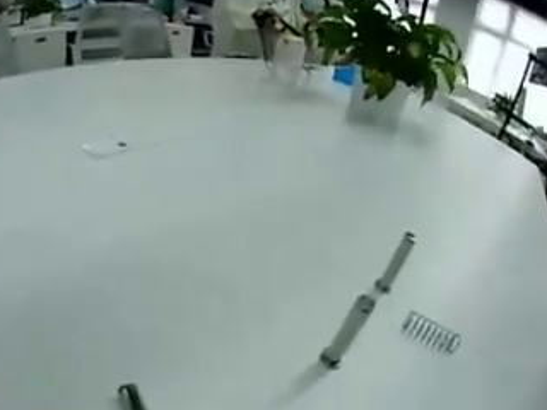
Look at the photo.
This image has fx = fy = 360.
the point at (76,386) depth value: 163 mm
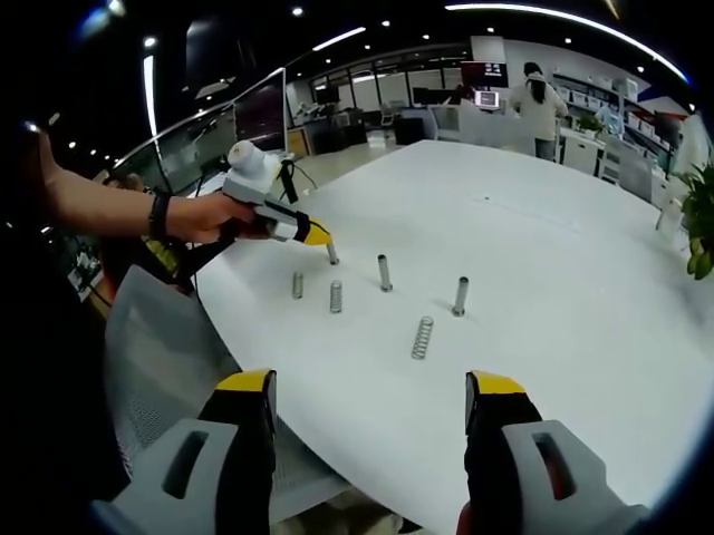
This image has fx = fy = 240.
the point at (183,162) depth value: 3996 mm
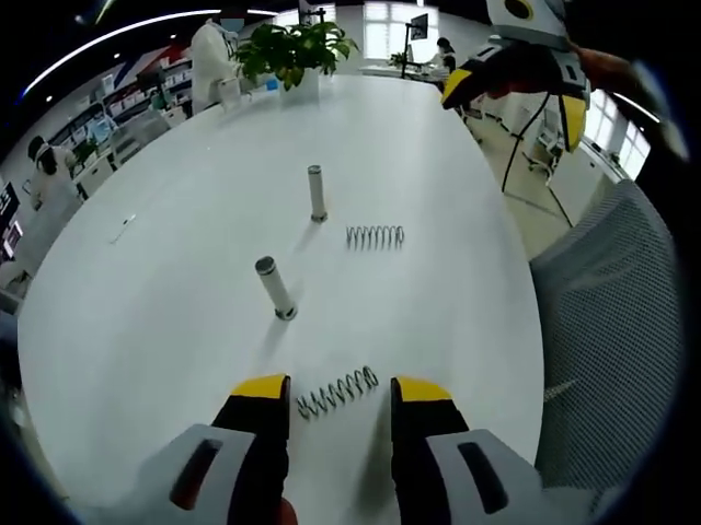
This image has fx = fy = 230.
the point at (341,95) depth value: 661 mm
